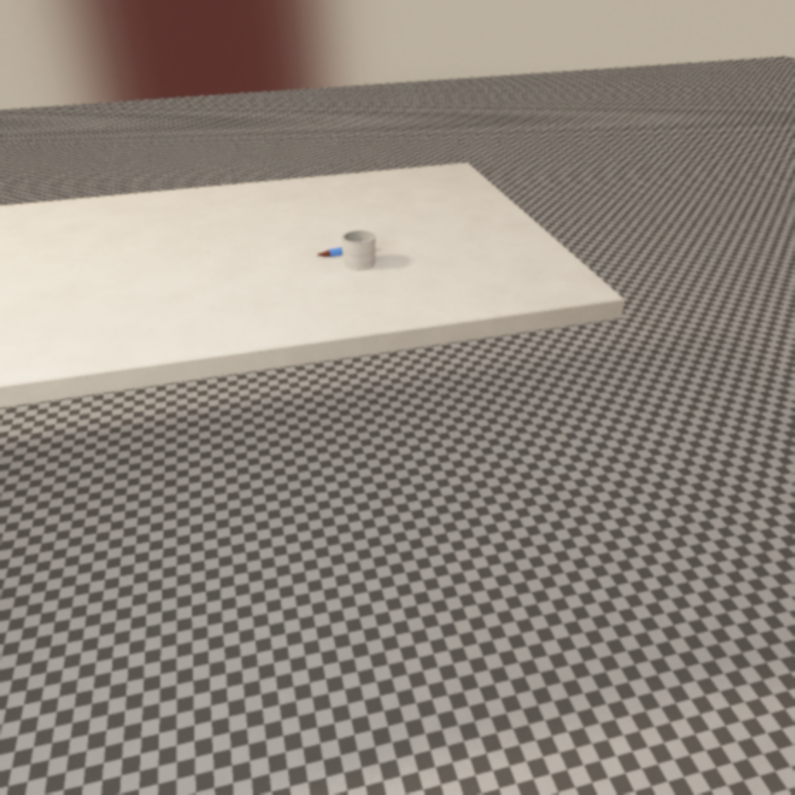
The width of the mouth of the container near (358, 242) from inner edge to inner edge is 40 mm.
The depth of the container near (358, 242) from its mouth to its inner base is 38 mm.
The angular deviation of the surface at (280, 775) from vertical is 90°.
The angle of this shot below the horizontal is 35°.
